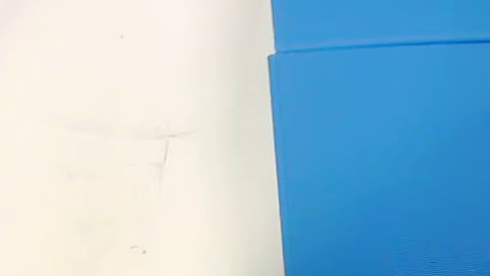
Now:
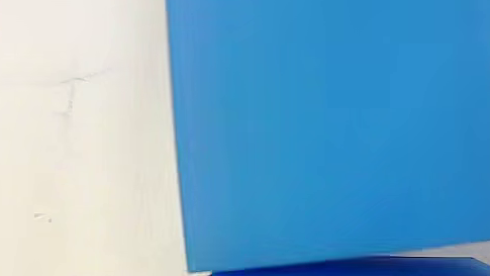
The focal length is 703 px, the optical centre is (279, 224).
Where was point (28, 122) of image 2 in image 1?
[128, 169]
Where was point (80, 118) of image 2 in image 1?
[174, 170]
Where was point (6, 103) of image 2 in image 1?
[108, 151]
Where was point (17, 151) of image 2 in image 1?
[117, 192]
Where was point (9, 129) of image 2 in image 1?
[110, 173]
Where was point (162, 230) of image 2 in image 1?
[239, 265]
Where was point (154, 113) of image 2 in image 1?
[237, 171]
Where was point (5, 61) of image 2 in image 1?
[107, 114]
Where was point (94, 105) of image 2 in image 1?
[186, 160]
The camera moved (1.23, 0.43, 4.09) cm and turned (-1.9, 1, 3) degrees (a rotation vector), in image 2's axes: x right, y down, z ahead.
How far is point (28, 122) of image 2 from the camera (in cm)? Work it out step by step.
Match in image 1: (128, 169)
Lens distortion: too large to triangulate
Depth ≈ 15.9 cm
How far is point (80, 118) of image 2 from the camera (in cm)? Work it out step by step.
Match in image 1: (174, 170)
Lens distortion: too large to triangulate
Depth ≈ 15.8 cm
